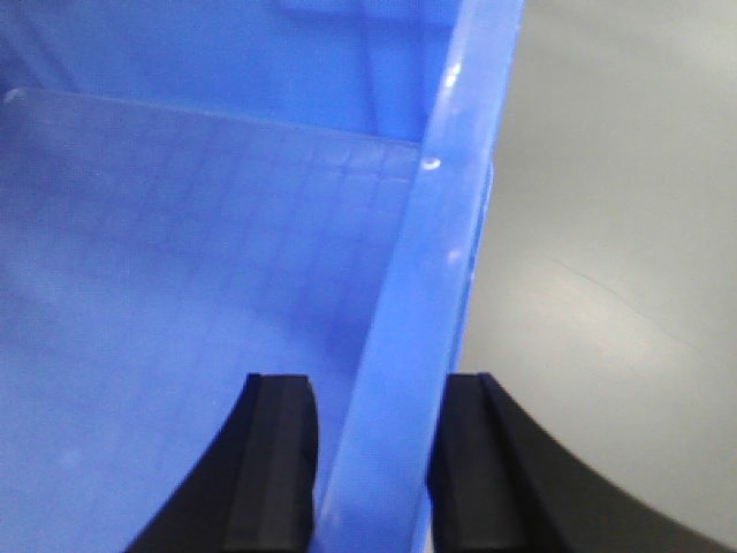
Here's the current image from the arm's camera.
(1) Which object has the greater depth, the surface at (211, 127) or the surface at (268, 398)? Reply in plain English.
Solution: Between the surface at (268, 398) and the surface at (211, 127), the one that lies farther from the camera is the surface at (211, 127).
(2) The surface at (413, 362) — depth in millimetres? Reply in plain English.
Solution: The surface at (413, 362) is at a depth of 117 mm.
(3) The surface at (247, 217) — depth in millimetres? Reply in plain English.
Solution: In camera coordinates, the surface at (247, 217) has a depth of 313 mm.
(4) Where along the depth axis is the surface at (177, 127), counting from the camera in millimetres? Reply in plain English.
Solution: The depth of the surface at (177, 127) is 341 mm.
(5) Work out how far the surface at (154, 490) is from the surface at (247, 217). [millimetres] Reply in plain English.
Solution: Taking depth into account, the surface at (154, 490) and the surface at (247, 217) are 141 mm apart.
